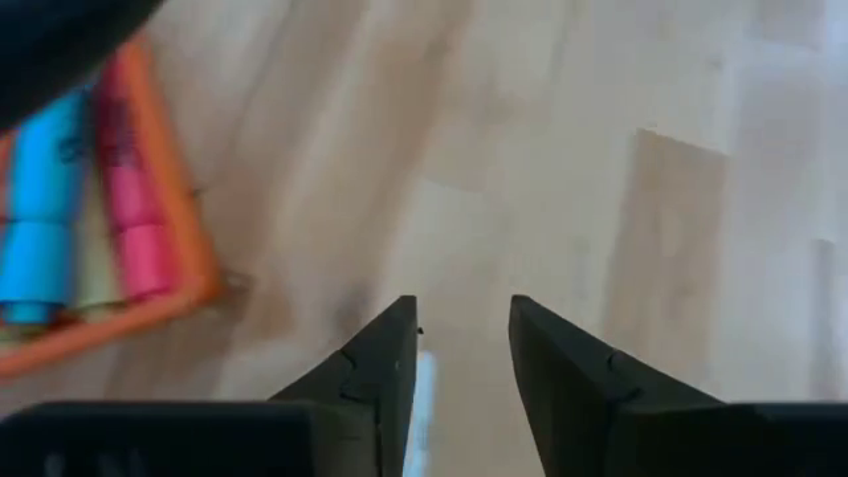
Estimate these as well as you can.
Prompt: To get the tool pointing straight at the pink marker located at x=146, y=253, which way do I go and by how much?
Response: Left by 0.103 m and up by 0.004 m

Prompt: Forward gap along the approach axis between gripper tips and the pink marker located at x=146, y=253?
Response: 0.034 m

